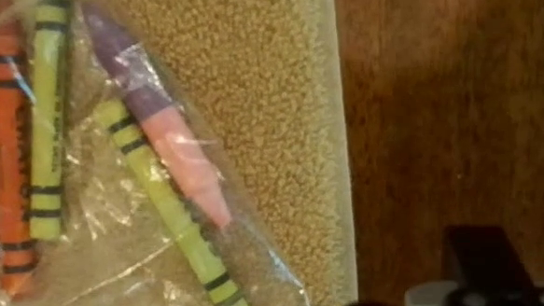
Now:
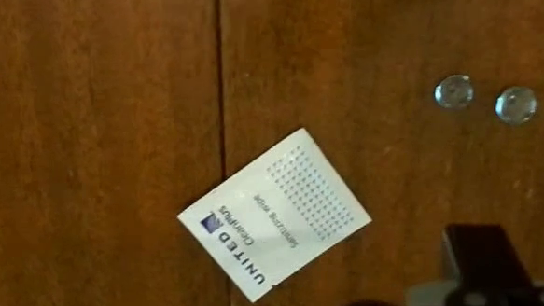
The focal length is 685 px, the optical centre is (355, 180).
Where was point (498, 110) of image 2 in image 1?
out of view
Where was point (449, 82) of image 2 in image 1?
out of view
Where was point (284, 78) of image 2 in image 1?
out of view
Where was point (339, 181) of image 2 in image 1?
out of view
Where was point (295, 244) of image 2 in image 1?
out of view
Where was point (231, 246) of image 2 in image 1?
out of view
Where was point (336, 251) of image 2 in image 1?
out of view
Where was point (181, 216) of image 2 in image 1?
out of view
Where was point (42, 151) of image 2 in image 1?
out of view
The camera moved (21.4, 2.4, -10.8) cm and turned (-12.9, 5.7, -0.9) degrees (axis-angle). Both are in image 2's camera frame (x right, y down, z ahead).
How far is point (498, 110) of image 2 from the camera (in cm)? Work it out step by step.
Match in image 1: out of view, so can't triangulate
Estimated depth: about 35.3 cm
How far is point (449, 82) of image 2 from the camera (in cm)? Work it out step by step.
Match in image 1: out of view, so can't triangulate
Estimated depth: about 34.5 cm
